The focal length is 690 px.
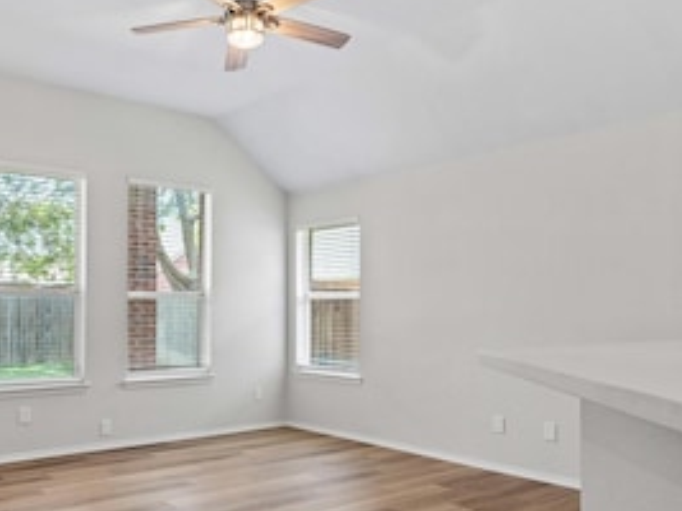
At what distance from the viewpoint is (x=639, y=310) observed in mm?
4593

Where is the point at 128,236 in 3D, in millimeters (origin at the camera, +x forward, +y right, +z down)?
(5718, -1822, -156)

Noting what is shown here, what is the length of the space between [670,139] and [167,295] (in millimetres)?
3890

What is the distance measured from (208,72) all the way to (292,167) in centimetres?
153

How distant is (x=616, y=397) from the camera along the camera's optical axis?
0.91 metres

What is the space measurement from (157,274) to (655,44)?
3.95m

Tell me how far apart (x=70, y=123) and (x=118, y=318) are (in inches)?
63.2

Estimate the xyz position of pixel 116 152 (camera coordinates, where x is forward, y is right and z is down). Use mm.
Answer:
(5622, -1887, -849)

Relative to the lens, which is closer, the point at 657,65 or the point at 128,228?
the point at 657,65

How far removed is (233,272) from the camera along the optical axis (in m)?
6.41

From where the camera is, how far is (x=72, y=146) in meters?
5.36

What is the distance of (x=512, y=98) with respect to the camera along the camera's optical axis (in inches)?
189

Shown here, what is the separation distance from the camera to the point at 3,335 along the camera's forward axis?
4.92 m

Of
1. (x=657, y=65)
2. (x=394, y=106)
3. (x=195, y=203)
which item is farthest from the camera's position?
(x=195, y=203)

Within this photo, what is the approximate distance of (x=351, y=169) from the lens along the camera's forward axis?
6170 mm

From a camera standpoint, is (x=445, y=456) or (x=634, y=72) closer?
(x=634, y=72)

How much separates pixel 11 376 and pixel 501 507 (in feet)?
11.7

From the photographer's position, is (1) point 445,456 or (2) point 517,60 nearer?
(2) point 517,60

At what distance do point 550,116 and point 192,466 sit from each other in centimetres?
339

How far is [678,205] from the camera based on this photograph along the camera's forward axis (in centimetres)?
450

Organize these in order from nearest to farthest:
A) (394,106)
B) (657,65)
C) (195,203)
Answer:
(657,65), (394,106), (195,203)

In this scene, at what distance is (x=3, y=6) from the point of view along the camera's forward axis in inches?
154

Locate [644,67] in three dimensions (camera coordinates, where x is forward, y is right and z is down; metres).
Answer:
(4.28, 1.64, -1.02)
